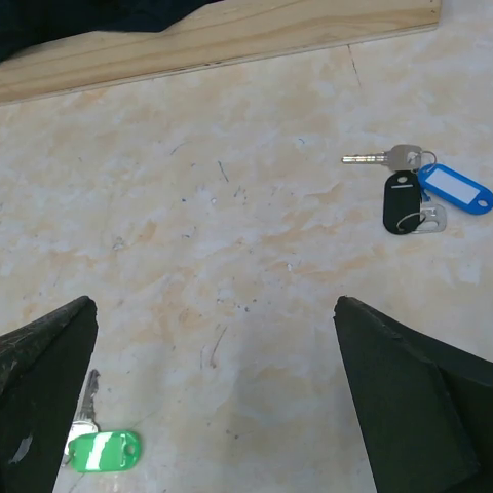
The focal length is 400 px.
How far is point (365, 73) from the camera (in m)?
0.327
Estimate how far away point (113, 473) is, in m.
0.238
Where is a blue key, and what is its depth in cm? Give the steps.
Position in the image: (438, 179)
Edge pixels: (420, 169), (491, 208)
Apparent size = √((491 - 420)² + (208 - 169)²) = 81 px
Actual size ≈ 4.9 cm
Depth = focal length × actual size / apparent size = 400 × 4.9 / 81 = 24.2 cm
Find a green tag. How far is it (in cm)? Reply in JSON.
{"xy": [109, 451], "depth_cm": 23.9}
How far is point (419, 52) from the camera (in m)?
0.320
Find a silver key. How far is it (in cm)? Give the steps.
Position in the image: (404, 158)
Edge pixels: (355, 163), (421, 155)
Apparent size = √((421 - 355)² + (163 - 155)²) = 66 px
Actual size ≈ 4.4 cm
Depth = focal length × actual size / apparent size = 400 × 4.4 / 66 = 26.7 cm
